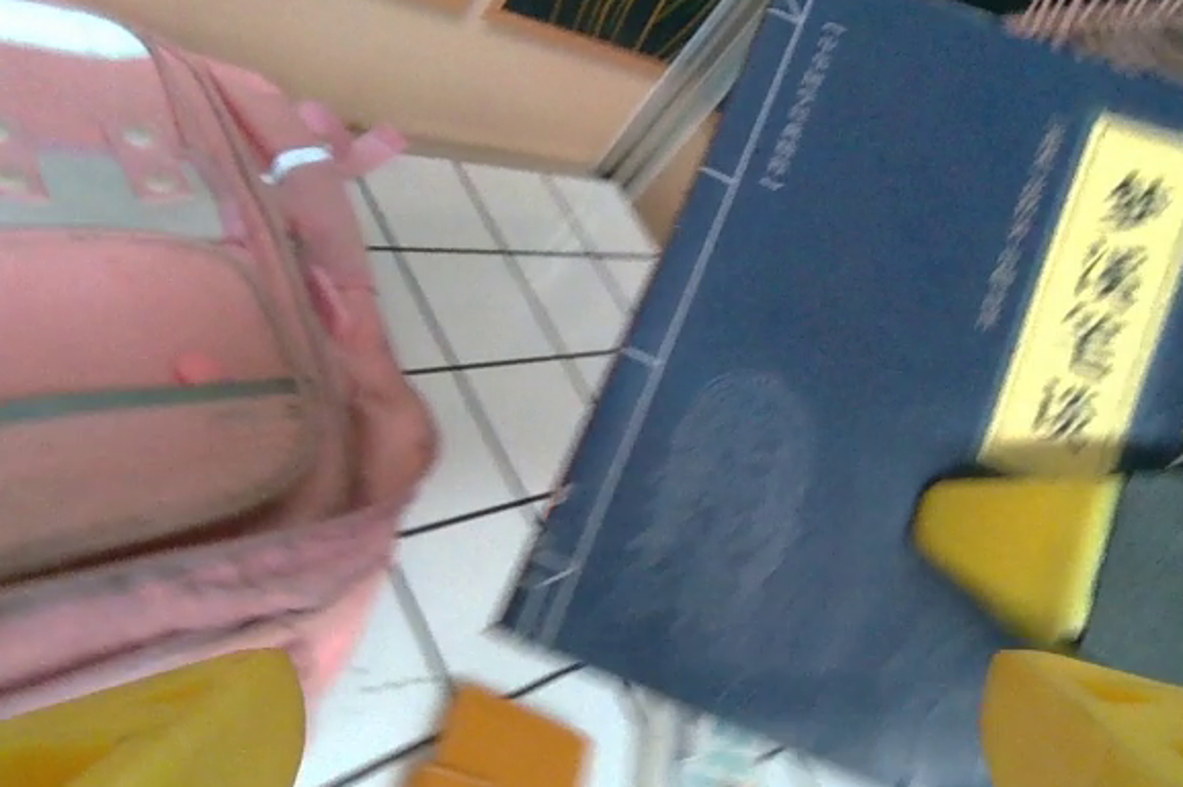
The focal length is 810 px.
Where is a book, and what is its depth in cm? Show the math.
Location: (858, 371)
Edges: (751, 728), (1051, 50)
Apparent span = √((1051 - 751)² + (728 - 50)²) = 741 px
Real span ≈ 17.8 cm
Distance from the camera = focal length × real span / apparent span = 810 × 17.8 / 741 = 19.5 cm
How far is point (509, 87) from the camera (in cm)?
67.9
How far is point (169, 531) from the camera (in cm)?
28.5
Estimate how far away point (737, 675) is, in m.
0.18
